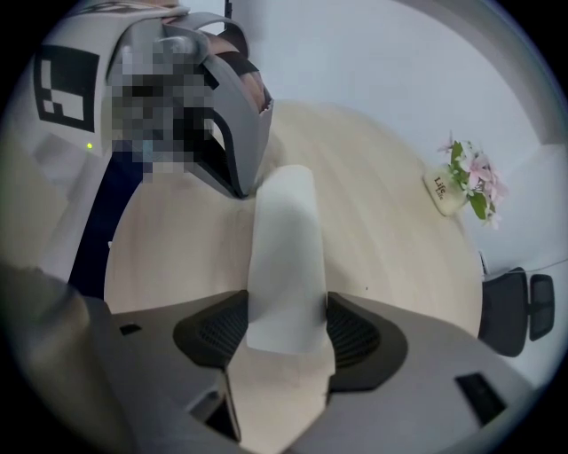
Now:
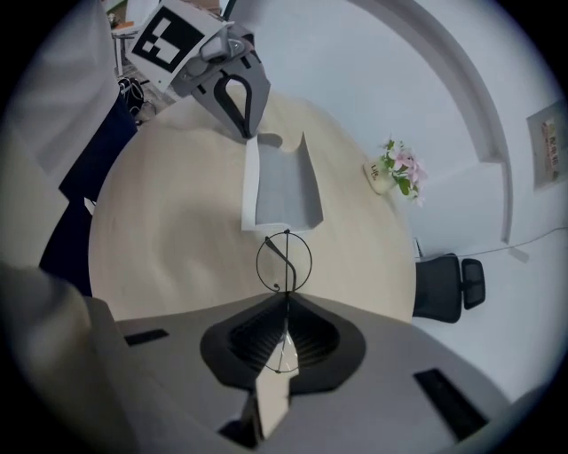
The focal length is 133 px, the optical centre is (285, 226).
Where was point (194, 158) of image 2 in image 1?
[185, 226]
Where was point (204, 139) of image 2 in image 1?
[198, 193]
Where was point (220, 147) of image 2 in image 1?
[218, 202]
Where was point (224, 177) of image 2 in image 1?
[223, 254]
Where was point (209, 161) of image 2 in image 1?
[202, 229]
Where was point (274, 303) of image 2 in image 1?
on the gripper
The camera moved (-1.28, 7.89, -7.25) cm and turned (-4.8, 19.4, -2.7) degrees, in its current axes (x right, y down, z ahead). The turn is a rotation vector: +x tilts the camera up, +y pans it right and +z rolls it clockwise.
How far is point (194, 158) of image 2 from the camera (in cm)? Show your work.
Same point in image 1: (185, 226)
Lens distortion: too large to triangulate
Depth: about 15.0 cm
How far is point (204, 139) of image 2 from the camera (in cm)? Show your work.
Same point in image 1: (198, 193)
Lens distortion: too large to triangulate
Depth: about 16.3 cm
